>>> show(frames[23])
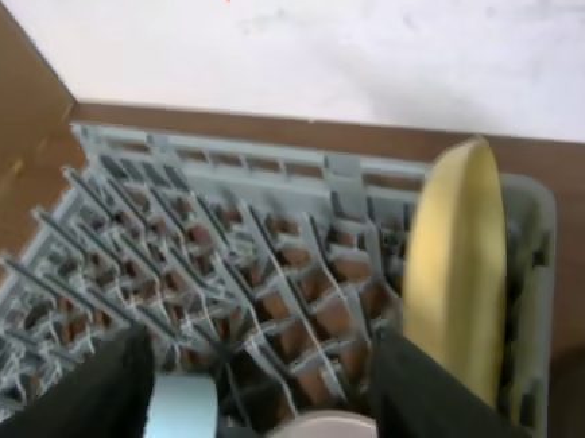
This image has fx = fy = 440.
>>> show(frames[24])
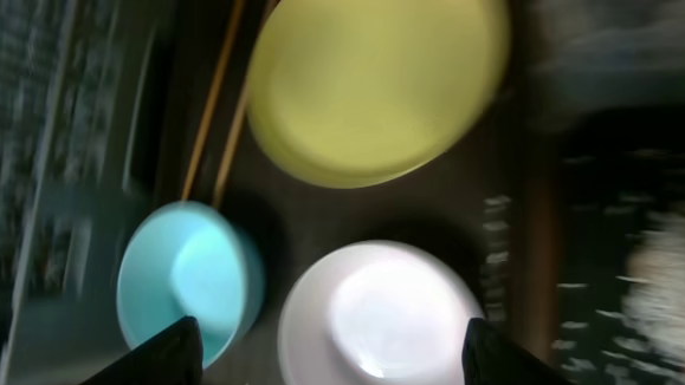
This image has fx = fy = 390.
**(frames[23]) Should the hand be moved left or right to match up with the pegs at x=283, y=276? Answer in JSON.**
{"answer": "right"}

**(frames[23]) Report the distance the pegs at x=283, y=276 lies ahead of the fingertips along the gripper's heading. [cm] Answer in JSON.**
{"answer_cm": 25.1}

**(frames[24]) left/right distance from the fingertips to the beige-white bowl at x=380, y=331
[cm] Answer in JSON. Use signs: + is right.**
{"right_cm": 3.5}

